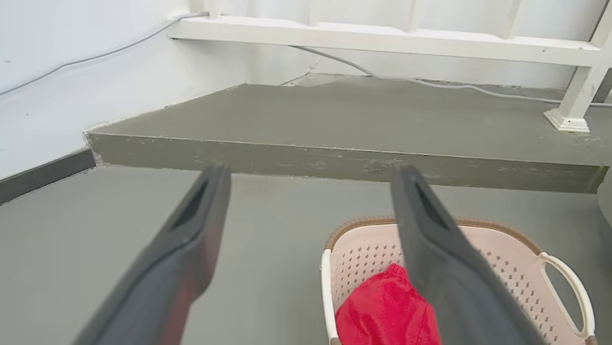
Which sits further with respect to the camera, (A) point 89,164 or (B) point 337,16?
(B) point 337,16

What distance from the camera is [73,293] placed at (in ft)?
1.917

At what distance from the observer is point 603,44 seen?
766 mm

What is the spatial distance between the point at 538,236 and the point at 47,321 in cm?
79.9

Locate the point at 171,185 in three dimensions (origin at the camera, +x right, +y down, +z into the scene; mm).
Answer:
(-261, 24, 775)

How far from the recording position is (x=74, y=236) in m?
0.664

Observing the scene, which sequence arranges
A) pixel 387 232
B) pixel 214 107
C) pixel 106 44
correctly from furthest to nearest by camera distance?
pixel 214 107 → pixel 106 44 → pixel 387 232

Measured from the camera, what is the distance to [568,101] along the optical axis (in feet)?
2.842

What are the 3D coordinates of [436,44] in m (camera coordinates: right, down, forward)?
(0.250, -0.246, 0.764)

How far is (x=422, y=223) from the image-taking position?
88 millimetres

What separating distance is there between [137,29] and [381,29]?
0.459 metres

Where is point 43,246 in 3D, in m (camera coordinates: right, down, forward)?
(-0.430, 0.122, 0.644)

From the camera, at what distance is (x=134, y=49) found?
727 millimetres

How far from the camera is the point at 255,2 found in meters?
0.854

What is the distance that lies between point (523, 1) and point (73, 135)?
2.865 feet

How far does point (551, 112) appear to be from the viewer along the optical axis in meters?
0.904

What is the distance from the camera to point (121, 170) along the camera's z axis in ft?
2.611

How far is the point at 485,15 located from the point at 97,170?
95.1 centimetres

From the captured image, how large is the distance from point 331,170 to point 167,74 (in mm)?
387

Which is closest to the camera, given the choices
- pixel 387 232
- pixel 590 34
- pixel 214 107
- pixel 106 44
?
pixel 387 232

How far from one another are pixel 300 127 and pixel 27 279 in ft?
1.754

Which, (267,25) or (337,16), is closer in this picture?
(267,25)
